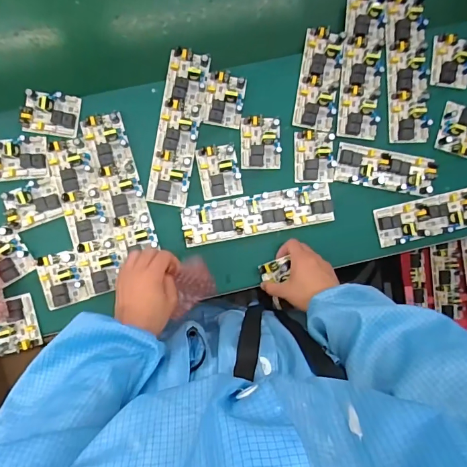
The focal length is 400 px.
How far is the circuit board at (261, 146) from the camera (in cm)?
63.0
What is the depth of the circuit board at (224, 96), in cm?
62.3
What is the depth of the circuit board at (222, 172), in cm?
62.4
